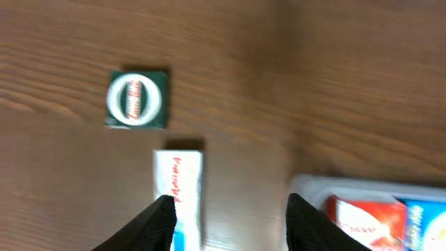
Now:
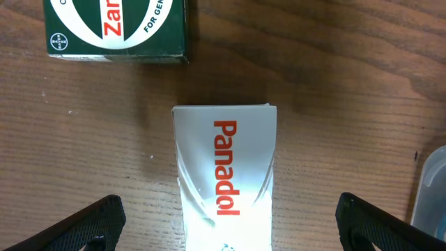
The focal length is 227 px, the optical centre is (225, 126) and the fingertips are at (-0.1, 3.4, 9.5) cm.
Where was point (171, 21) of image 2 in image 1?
[158, 114]
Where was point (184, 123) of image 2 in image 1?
[159, 157]
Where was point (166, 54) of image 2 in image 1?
[155, 127]
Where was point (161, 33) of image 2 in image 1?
[153, 119]
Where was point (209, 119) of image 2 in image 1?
[170, 156]
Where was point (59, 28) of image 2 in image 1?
[111, 115]
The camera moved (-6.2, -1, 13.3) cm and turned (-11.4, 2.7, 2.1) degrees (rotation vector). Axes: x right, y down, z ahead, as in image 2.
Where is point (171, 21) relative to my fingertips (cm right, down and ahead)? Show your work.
Same point in image 1: (158, 114)
Lens distortion: small
With the camera's turn undone = (158, 114) rotated by (11.4, -2.7, -2.1) degrees = (143, 70)
Parallax in y = 70 - 21 = 49 px
Pixels from centre = 70 - 126 = -56 px
Depth = (focal length * move down - pixels from centre * move ahead) / parallax = (227 * (-1) - (-56) * 13.3) / 49 = (-227 - (-744.8)) / 49 = 517.8 / 49 = 10.6 cm
Right of the camera = (x - centre x) * depth / focal length = (171 - 225) * 10.6 / 227 = -2.5 cm
Down from the camera = (y - centre y) * depth / focal length = (21 - 126) * 10.6 / 227 = -4.9 cm
From the fingertips = (right, down, depth) - fingertips = (-2.5, -4.9, 10.6) - (-0.1, 3.4, 9.5) = (-2.4, -8.3, 1.1) cm
Between the fingers? no
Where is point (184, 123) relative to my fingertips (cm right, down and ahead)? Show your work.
Same point in image 1: (159, 157)
Lens distortion: small
With the camera's turn undone = (159, 157) rotated by (11.4, -2.7, -2.1) degrees = (148, 114)
Parallax in x = 148 - 184 = -36 px
Pixels from centre = 148 - 225 = -77 px
Depth = (focal length * move right - pixels from centre * move ahead) / parallax = (227 * (-6.2) - (-77) * 13.3) / (-36) = (-1407.4 - (-1024.1)) / (-36) = -383.3 / (-36) = 10.6 cm
Right of the camera = (x - centre x) * depth / focal length = (184 - 225) * 10.6 / 227 = -1.9 cm
Down from the camera = (y - centre y) * depth / focal length = (123 - 126) * 10.6 / 227 = -0.1 cm
From the fingertips = (right, down, depth) - fingertips = (-1.9, -0.1, 10.6) - (-0.1, 3.4, 9.5) = (-1.8, -3.5, 1.1) cm
Between the fingers? no
